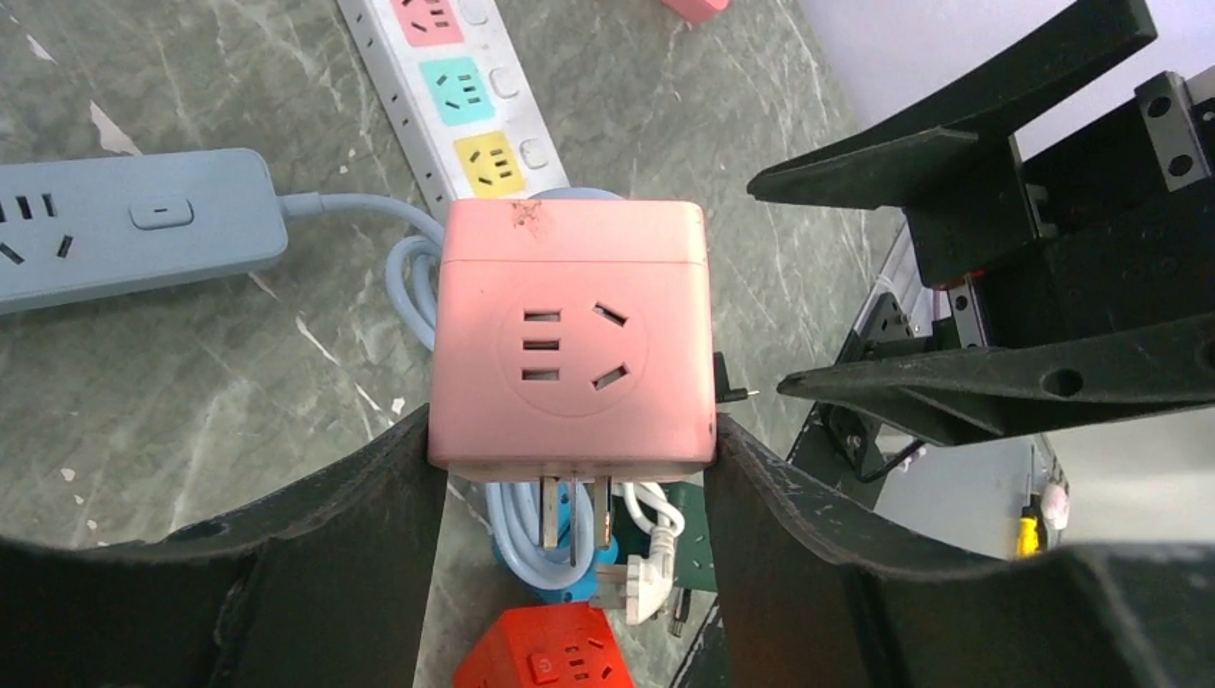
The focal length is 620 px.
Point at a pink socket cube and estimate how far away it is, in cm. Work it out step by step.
Pixel: (570, 394)
Edges: (436, 340), (711, 340)
Span in the image = 711 - 436 = 275 px
Physical span: about 5.4 cm
Distance = focal length * physical span / span in the image = 620 * 5.4 / 275 = 12.2 cm
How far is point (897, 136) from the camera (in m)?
0.21
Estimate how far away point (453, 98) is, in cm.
32.2
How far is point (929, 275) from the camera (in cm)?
25.1
